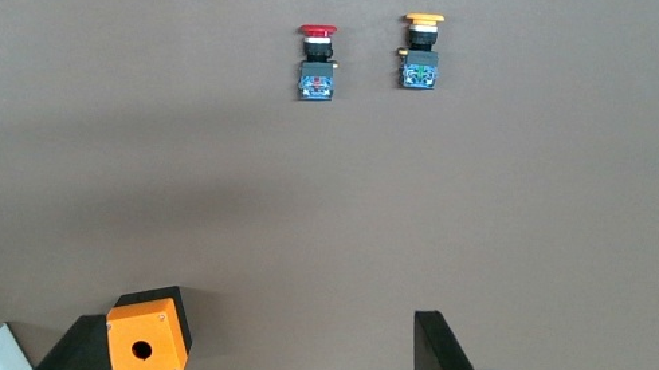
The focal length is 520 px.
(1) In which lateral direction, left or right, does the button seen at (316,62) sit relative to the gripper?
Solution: Right
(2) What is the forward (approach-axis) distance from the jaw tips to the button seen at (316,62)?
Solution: ~387 mm
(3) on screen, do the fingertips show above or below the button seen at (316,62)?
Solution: Below
